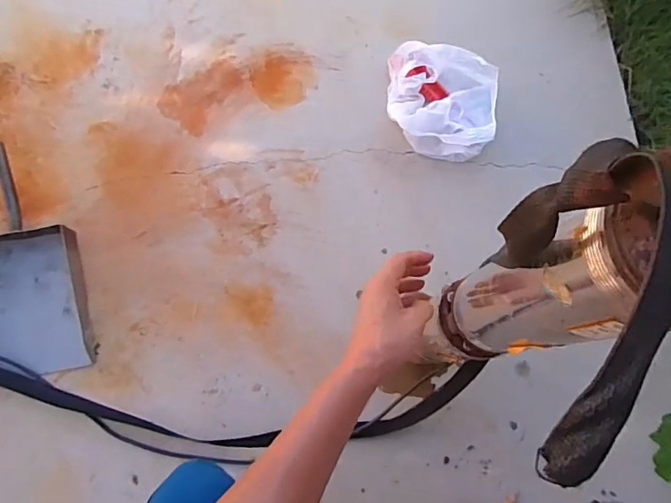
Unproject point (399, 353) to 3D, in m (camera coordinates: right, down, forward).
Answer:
(0.058, 0.093, 0.449)

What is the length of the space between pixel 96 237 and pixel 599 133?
951 millimetres

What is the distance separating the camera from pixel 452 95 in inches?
36.19

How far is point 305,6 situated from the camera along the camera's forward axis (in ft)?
3.20

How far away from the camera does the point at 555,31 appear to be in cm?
97.8

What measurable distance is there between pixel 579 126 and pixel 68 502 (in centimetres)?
111.1

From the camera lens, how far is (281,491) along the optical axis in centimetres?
36.6

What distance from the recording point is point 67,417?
80.5 cm

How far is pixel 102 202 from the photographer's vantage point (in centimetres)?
88.1

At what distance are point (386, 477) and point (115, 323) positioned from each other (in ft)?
1.71

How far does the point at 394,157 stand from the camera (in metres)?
0.93

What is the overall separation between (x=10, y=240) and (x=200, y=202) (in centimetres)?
32.0

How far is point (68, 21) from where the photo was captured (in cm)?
94.8

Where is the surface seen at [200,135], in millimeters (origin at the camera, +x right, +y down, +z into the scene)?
(-257, -220, 926)

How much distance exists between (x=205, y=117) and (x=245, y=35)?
0.18 m

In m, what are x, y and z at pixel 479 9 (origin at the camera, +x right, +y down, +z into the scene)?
(0.285, -0.481, 0.980)

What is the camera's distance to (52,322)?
0.80 metres

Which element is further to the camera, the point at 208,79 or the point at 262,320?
the point at 208,79

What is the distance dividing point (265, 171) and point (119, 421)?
49.6 centimetres

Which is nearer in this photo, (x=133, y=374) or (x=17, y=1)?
(x=133, y=374)

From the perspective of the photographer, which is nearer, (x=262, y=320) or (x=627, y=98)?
(x=262, y=320)
